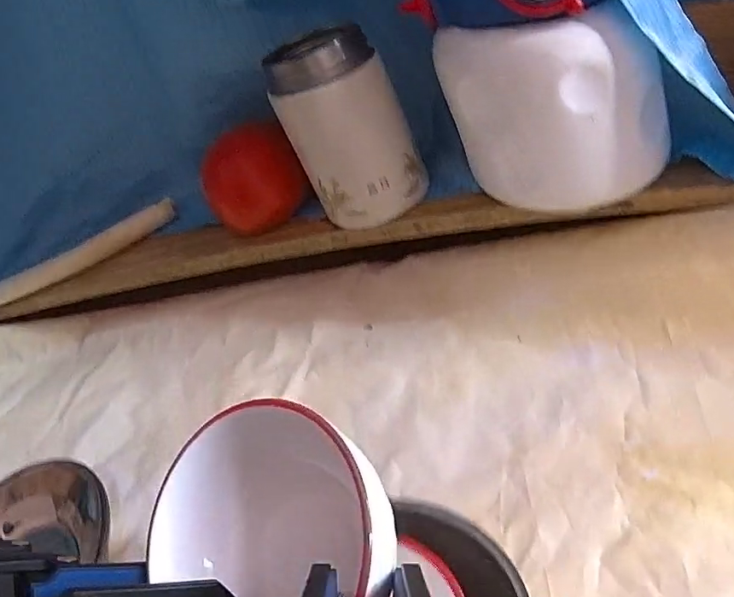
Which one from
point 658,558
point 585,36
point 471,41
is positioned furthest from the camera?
point 471,41

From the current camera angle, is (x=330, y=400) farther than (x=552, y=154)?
Yes

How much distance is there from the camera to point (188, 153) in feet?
1.510

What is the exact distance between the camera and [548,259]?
0.348 meters

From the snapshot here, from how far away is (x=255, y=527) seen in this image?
173 mm

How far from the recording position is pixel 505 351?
342mm

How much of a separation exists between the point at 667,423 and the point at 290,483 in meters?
0.186

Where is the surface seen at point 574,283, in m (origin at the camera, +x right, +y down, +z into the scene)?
(0.113, -0.011, 0.336)

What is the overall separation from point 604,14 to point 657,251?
0.414 ft

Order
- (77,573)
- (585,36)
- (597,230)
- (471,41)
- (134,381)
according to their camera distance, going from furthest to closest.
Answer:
(134,381) → (597,230) → (471,41) → (585,36) → (77,573)

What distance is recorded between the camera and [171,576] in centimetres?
16.6

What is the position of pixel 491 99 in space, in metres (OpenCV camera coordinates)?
(0.057, -0.095, 0.284)

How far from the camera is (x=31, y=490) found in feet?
1.170

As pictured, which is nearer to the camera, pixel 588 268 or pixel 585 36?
pixel 585 36

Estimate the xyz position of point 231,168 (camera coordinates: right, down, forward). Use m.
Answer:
(-0.084, -0.084, 0.391)

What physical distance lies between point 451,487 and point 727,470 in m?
0.127

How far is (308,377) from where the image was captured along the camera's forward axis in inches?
15.19

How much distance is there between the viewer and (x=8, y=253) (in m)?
0.534

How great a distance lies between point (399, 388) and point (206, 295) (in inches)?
7.99

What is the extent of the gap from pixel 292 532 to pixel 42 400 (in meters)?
0.418

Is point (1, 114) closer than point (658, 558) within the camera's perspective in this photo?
No

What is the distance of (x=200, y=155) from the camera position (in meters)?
0.455

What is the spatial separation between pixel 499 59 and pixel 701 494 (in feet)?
0.675
